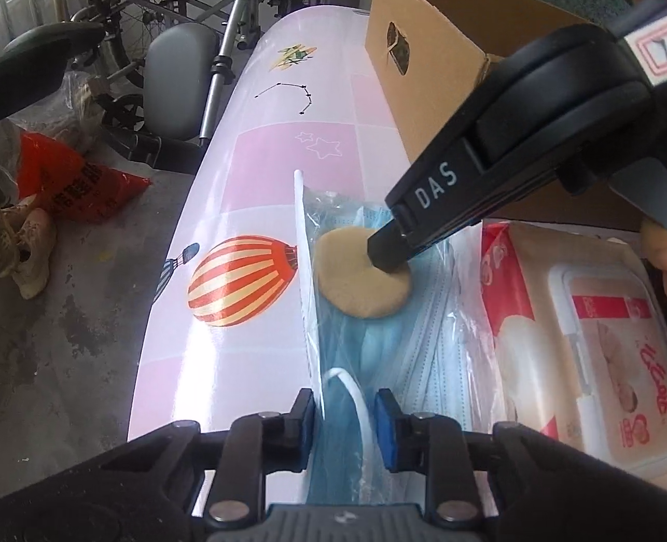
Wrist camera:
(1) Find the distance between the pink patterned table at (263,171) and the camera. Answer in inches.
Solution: ~10.8 inches.
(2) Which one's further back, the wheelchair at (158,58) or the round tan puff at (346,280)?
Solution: The wheelchair.
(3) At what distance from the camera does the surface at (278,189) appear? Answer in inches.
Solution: ~10.4 inches.
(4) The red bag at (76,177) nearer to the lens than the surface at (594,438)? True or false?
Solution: False.
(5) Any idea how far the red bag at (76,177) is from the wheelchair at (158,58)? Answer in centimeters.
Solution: ~35.5 centimeters.
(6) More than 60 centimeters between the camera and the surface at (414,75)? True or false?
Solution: False.
